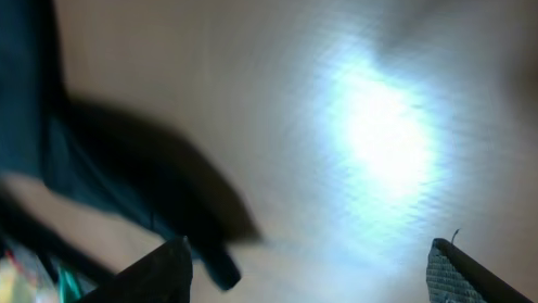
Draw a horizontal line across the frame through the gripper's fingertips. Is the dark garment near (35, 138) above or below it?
above
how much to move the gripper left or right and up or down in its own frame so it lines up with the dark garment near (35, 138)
8.3 in left and 1.6 in down
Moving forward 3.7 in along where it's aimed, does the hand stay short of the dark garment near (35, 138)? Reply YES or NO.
YES
